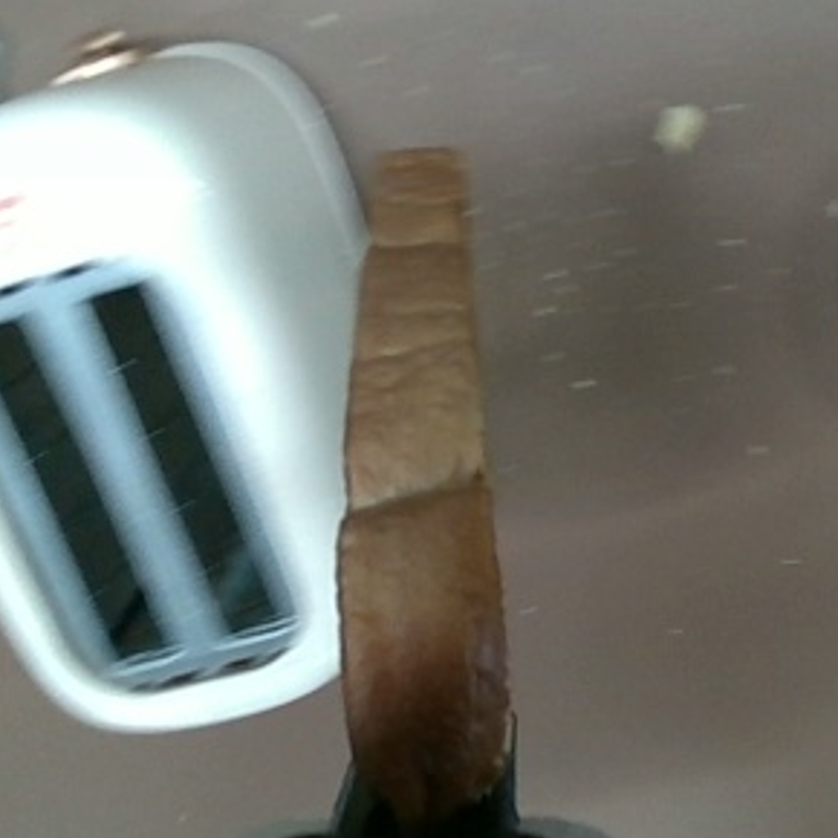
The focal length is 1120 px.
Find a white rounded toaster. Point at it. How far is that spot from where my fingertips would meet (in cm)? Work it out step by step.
Where the fingertips would meet: pixel (436, 770), depth ≈ 16.4 cm
White rounded toaster: pixel (102, 270), depth ≈ 34.2 cm
Forward = object depth − fingertip depth = 34.2 − 16.4 = 17.8 cm
Right of the fingertips ≈ -11.3 cm
Down from the fingertips ≈ -8.6 cm
Distance = √(forward² + right² + down²) = √(17.8² + (-11.3)² + (-8.6)²) = 22.8 cm
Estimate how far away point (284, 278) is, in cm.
36.6
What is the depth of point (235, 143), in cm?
37.2
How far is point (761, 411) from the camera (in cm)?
52.6
